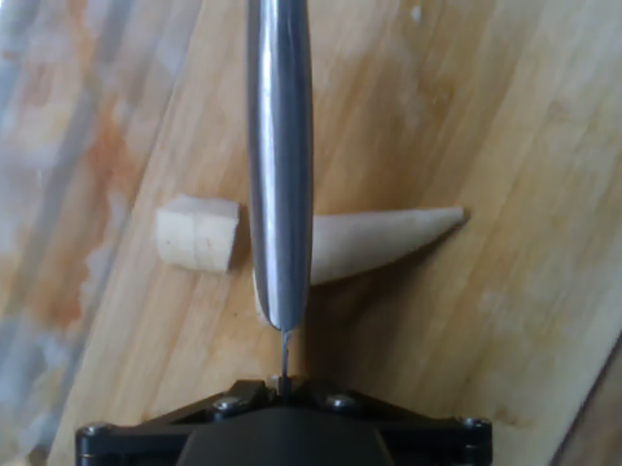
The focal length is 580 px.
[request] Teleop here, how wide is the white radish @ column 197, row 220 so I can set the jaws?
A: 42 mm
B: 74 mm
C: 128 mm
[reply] A
